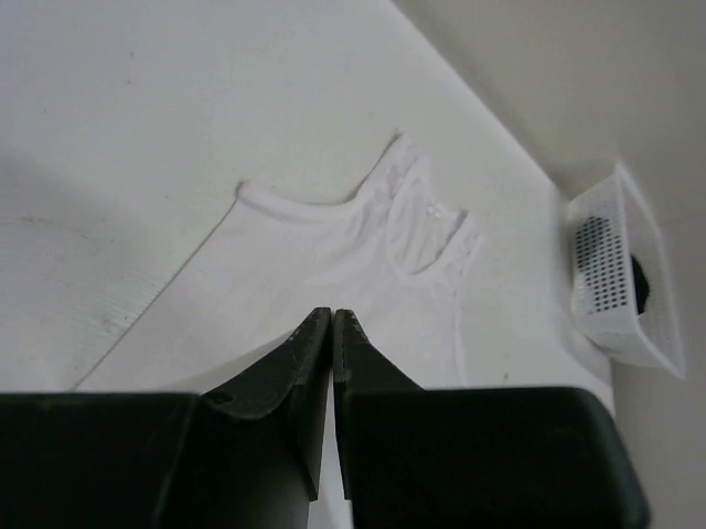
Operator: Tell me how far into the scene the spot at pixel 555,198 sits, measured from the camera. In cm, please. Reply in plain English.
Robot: The range from the camera to the spot at pixel 555,198 is 80.7 centimetres.
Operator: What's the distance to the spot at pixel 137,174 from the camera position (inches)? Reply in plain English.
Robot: The depth of the spot at pixel 137,174 is 11.6 inches.
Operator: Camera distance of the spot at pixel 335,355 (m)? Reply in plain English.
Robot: The range from the camera to the spot at pixel 335,355 is 0.100 metres.
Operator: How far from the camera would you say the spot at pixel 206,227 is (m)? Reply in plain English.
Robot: Seen from the camera, the spot at pixel 206,227 lies at a depth of 0.320 metres.
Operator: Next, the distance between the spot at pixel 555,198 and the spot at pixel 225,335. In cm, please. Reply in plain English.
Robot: The spot at pixel 555,198 and the spot at pixel 225,335 sit about 71.7 centimetres from each other.
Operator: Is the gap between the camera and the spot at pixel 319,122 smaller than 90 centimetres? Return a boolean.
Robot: True
